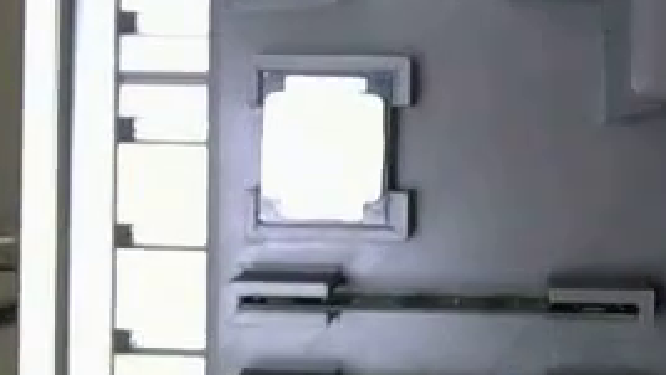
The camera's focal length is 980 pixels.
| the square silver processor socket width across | 1.8 inches |
